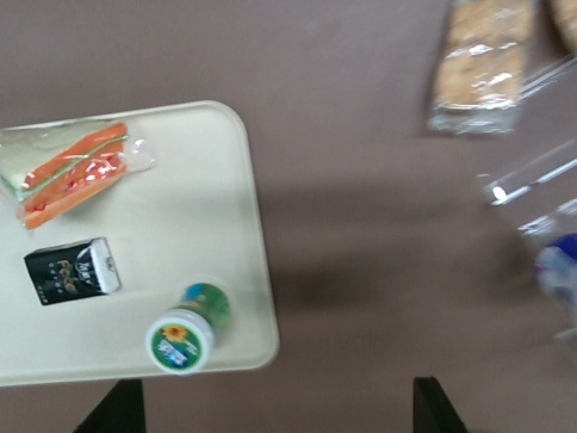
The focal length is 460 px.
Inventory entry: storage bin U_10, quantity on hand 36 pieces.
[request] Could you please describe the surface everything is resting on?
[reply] It is a plain, brownish-grey flat surface.
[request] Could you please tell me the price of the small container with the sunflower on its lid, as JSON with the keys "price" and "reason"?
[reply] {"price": null, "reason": "I'm sorry, but the price can't be determined from the photo."}
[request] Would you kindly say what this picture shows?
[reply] A pale tray holds a wrapped sandwich-like item, a small black box and a green-and-white container, with some clear-wrapped items lying off to the right.
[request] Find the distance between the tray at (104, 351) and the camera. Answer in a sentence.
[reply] The distance between the lens and the tray at (104, 351) is 49.5 cm.
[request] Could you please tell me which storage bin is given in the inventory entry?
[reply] Storage bin U_10.
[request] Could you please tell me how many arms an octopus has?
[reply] An octopus has eight arms.
